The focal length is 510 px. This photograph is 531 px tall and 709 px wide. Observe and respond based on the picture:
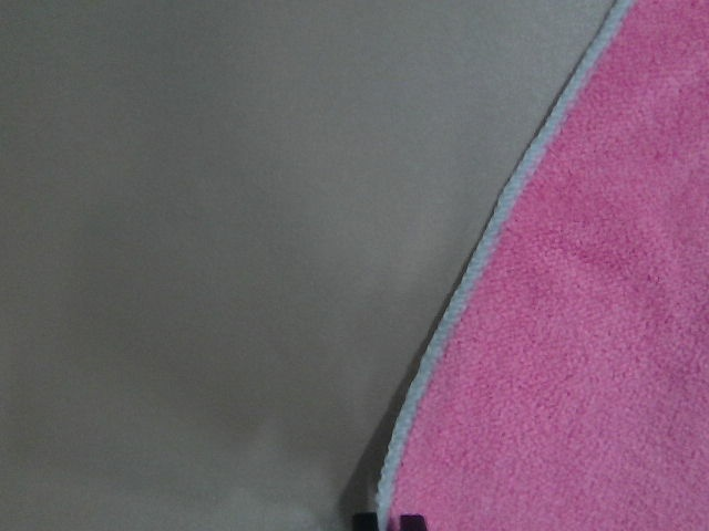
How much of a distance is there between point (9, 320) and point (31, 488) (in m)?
0.049

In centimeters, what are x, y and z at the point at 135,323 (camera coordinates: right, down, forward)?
(-6.4, 1.6, 15.0)

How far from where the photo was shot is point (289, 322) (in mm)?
159

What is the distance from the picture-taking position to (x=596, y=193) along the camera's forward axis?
0.581 feet

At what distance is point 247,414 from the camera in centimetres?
15.8

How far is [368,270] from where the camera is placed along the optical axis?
163 millimetres

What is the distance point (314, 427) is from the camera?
0.162 meters

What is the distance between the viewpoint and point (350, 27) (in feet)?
0.523

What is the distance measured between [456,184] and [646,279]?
0.078m

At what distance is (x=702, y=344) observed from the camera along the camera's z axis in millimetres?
188

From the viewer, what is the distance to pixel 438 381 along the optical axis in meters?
0.168

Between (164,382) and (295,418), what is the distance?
0.134 feet

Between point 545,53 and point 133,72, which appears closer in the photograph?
point 133,72

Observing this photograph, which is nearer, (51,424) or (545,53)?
(51,424)

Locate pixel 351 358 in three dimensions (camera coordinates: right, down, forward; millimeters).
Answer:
(-1, 29, 163)

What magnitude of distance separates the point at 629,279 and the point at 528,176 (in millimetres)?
53

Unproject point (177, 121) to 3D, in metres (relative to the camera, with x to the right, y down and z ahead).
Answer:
(-0.052, -0.043, 0.151)

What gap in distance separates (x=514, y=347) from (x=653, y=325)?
0.054m

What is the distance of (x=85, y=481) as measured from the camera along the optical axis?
14.9 centimetres

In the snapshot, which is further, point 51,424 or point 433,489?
point 433,489

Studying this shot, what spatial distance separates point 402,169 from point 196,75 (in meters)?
0.068
